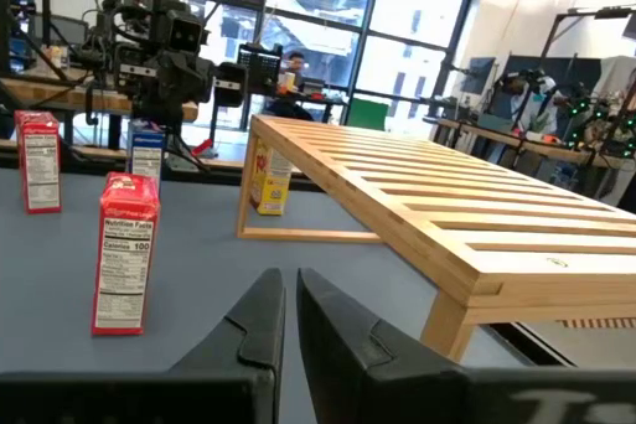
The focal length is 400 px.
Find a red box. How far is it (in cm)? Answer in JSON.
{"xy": [130, 197], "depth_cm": 28.7}
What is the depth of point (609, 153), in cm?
308.2
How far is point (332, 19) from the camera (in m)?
3.853
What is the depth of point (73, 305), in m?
0.333
